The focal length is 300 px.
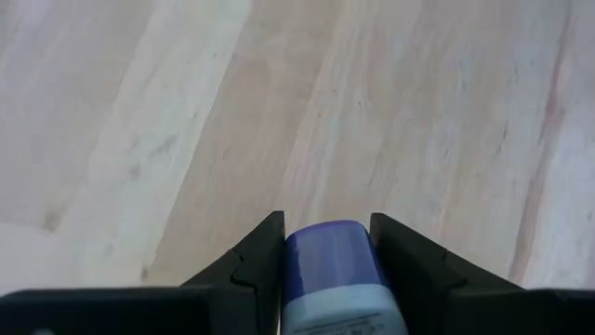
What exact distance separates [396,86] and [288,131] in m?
0.068

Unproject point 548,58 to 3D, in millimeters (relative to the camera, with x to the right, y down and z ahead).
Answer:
(157, -71, 188)

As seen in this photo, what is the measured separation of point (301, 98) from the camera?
0.534 feet

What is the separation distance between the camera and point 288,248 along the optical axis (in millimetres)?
87

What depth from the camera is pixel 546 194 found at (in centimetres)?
17.7

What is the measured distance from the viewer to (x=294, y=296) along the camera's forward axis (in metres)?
0.074

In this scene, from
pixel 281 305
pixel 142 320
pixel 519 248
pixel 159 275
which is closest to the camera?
pixel 142 320

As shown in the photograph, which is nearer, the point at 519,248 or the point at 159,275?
the point at 159,275

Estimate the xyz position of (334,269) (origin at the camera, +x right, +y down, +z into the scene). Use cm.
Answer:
(0.9, 2.5, 7.6)

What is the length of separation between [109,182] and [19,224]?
0.042m

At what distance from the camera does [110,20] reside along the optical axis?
0.153m

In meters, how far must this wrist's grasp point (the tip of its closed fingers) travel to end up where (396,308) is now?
0.043

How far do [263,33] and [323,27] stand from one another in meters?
0.034

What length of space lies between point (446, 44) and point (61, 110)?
0.695 ft

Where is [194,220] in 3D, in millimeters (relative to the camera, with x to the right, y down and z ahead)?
(-52, 24, 148)

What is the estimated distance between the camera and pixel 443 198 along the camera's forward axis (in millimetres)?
168

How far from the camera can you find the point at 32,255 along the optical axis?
13.6cm

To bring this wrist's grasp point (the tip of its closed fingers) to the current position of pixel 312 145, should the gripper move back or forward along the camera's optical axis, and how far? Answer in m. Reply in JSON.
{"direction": "forward", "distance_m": 0.051}

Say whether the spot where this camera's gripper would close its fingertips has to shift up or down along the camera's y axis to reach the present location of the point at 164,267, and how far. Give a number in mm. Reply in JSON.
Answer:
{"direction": "down", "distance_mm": 27}

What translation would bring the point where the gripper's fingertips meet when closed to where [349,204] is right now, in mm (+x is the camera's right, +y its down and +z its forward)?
(16, -1, 50)

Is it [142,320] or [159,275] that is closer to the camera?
[142,320]

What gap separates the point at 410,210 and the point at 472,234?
3.9 cm

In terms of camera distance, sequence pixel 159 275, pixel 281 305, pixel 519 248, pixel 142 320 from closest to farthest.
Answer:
pixel 142 320, pixel 281 305, pixel 159 275, pixel 519 248

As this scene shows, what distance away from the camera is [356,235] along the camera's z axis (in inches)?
3.37

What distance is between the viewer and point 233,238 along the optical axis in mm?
150

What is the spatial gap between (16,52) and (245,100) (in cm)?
11.2
